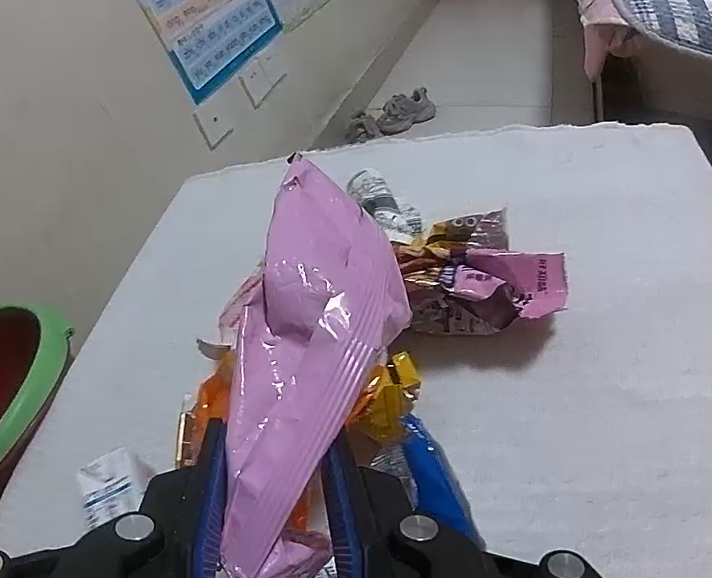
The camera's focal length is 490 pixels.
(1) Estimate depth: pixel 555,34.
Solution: It's roughly 1617 mm from the lens.
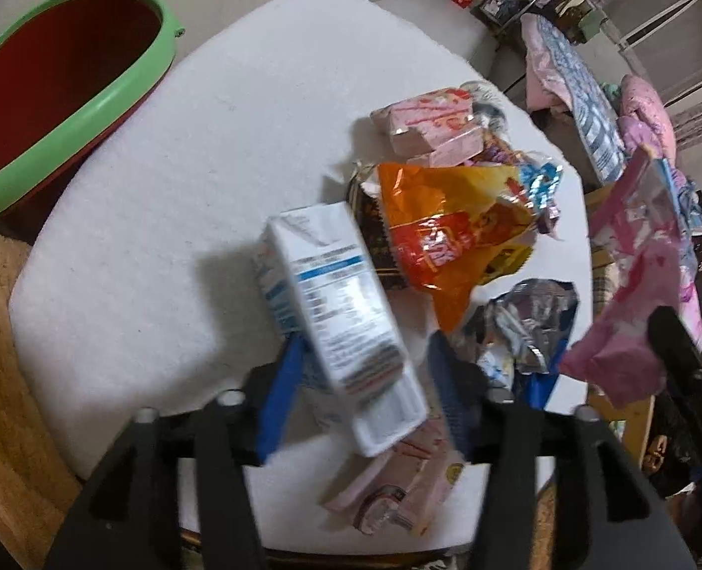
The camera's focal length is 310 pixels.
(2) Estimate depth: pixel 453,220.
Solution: It's roughly 168 mm from the lens.
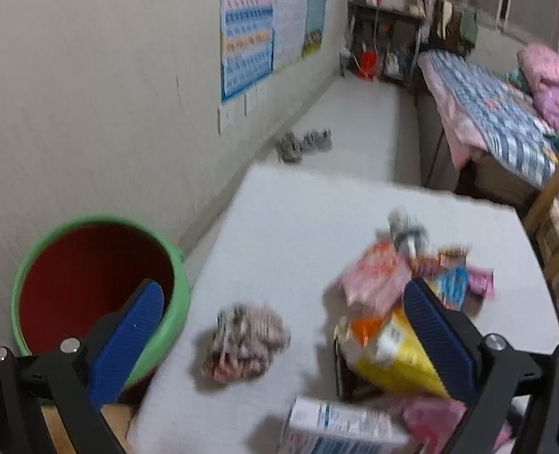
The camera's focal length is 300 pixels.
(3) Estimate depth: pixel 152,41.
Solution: It's roughly 480 mm from the lens.
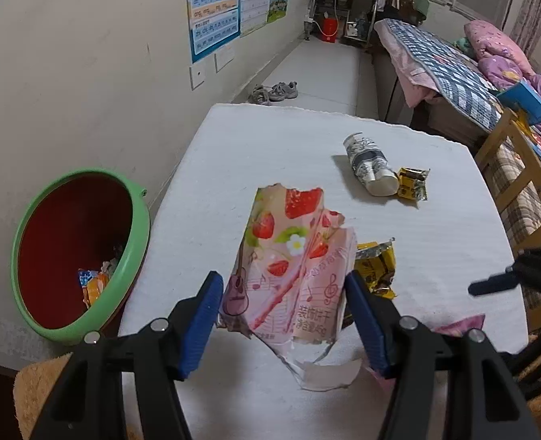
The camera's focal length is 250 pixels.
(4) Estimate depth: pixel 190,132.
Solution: It's roughly 839 mm from the lens.
